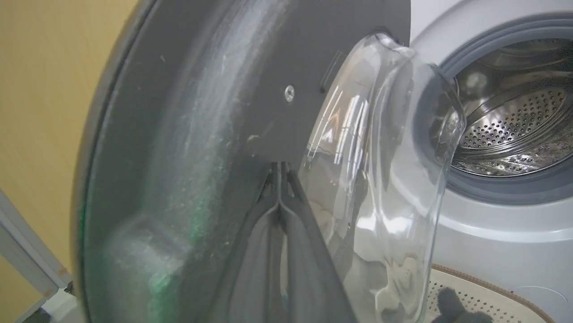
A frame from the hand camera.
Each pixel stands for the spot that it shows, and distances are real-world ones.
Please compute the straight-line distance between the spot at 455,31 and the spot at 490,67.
Looks like 34.6 centimetres.
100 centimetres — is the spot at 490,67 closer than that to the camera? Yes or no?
Yes.
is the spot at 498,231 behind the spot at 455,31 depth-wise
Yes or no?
Yes.
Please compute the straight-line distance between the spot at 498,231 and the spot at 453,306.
18.8 centimetres or so.
